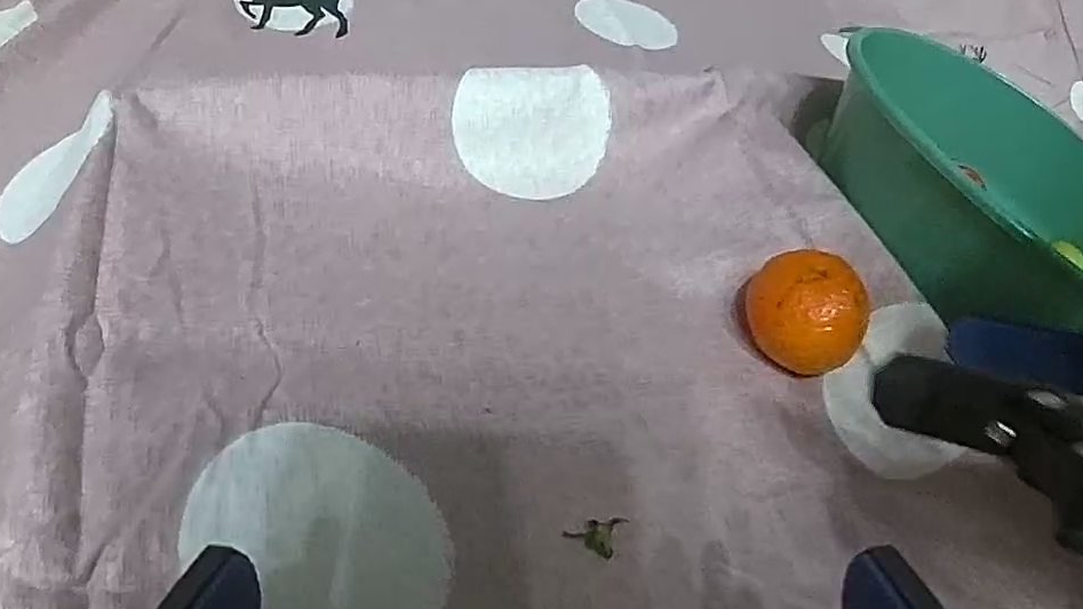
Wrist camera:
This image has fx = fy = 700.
Prompt: When adding a border on one side to centre the cloth located at x=327, y=246, which side gets the border, right or left?
Response: left

Prompt: Suppose the image is cut down the middle and the two halves trade places. Would the part of the green bowl located at x=934, y=177 then sit in the left-hand half?
Response: yes

